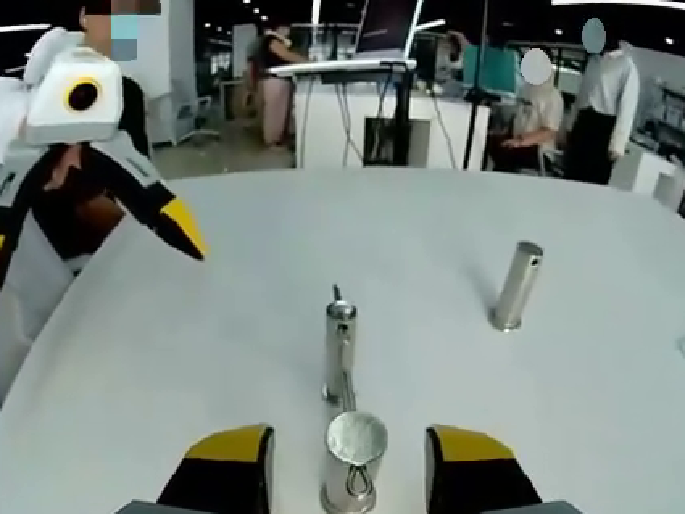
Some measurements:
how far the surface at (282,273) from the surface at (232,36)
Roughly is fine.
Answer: 5226 mm
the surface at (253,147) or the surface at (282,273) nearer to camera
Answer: the surface at (282,273)
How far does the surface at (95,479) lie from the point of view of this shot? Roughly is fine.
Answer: 114 mm
